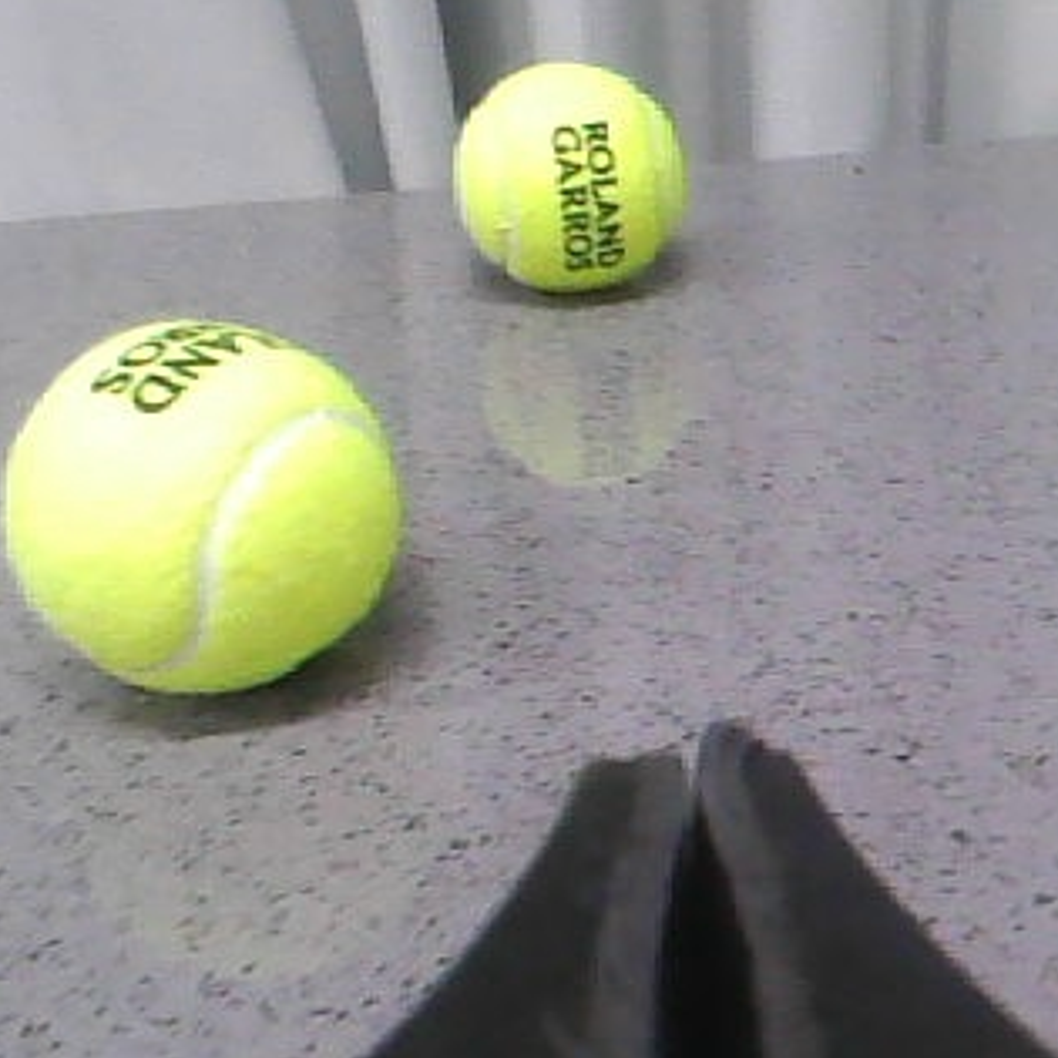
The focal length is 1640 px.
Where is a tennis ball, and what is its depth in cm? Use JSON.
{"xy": [199, 485], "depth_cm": 27.6}
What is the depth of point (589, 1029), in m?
0.08
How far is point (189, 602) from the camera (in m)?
0.28
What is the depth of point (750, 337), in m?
0.47
